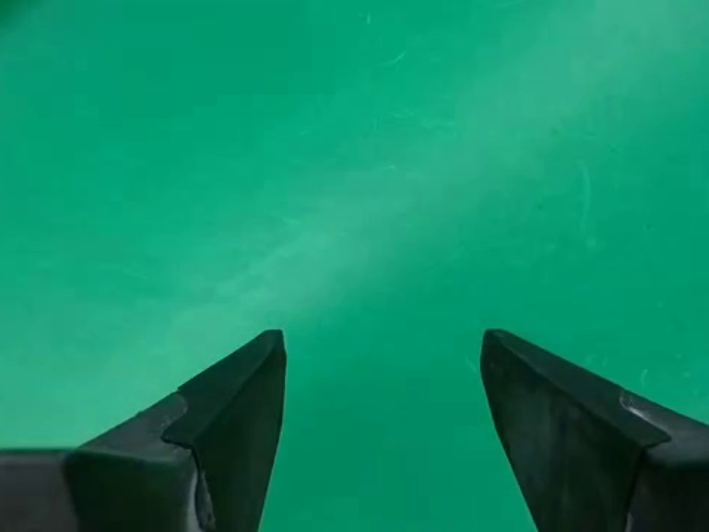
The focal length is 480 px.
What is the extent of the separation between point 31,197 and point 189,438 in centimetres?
21.5

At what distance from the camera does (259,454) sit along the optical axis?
8.3cm

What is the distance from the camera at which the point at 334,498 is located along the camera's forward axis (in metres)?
0.213

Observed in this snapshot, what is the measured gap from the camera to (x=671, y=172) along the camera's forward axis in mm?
256

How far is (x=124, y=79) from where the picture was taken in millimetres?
233

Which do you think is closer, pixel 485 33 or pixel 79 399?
pixel 79 399

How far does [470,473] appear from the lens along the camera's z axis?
220mm

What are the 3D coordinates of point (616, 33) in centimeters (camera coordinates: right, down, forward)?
(14.4, -12.8, 26.6)

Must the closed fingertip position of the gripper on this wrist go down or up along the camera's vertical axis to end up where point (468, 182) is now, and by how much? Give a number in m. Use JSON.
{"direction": "up", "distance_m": 0.062}

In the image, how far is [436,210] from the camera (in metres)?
0.239

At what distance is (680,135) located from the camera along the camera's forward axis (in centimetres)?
26.0

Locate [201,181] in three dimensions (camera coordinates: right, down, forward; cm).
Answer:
(-7.4, -4.1, 22.9)

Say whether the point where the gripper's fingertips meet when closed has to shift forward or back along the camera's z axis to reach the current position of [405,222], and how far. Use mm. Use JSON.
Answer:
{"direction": "forward", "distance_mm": 127}

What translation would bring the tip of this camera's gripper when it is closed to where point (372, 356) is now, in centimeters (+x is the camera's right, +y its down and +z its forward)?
(0.2, 2.3, 11.5)

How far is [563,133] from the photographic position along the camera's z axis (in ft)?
0.830

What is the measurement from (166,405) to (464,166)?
20.7 cm

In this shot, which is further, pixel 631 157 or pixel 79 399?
pixel 631 157

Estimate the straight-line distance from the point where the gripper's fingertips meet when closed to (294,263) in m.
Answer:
0.125

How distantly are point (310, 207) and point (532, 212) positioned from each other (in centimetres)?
11.2

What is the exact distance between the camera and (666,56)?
0.267m

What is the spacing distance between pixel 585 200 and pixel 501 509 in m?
0.157

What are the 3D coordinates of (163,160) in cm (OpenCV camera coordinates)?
(-9.3, -5.1, 22.9)

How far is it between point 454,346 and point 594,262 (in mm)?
85

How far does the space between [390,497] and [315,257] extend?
0.115 metres
